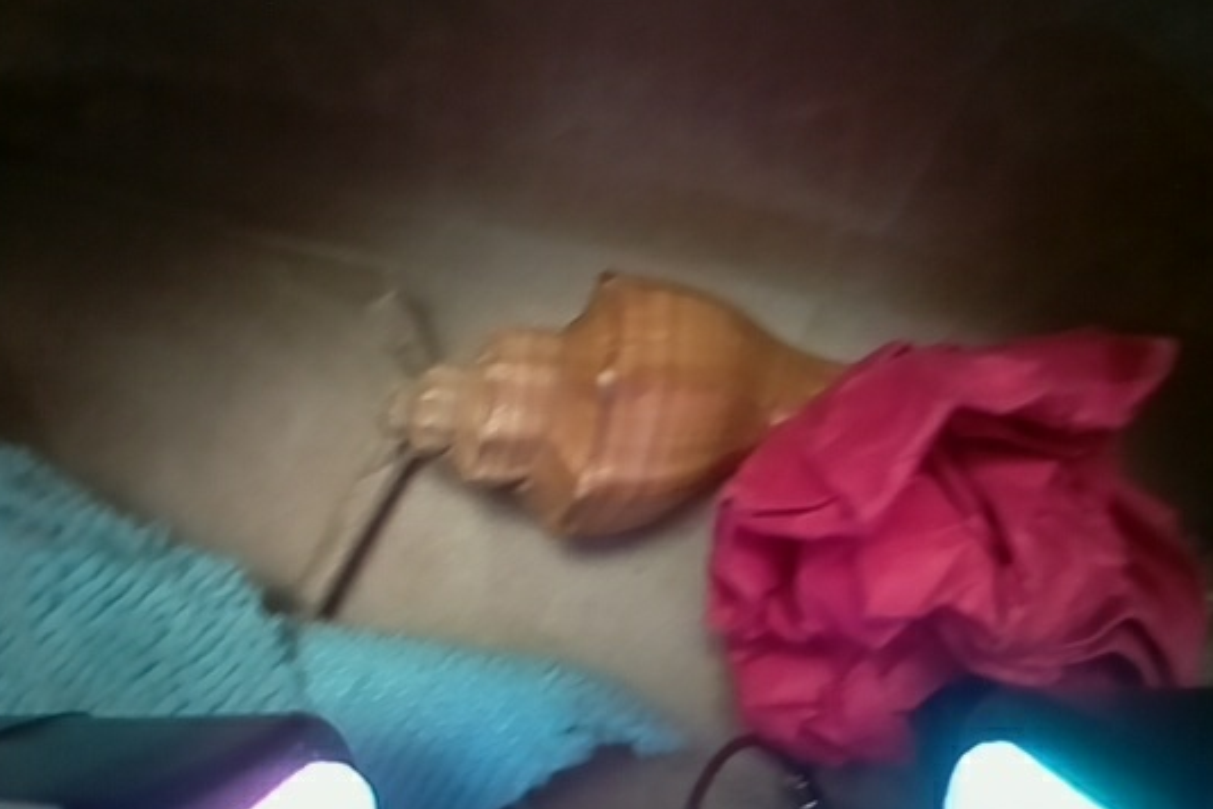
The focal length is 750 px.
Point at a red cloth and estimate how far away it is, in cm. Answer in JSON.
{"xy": [941, 523], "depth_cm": 7.0}
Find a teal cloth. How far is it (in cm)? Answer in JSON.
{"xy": [73, 605], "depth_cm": 8.3}
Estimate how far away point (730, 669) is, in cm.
11.0
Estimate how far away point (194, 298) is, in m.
0.108
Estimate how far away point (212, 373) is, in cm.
10.7
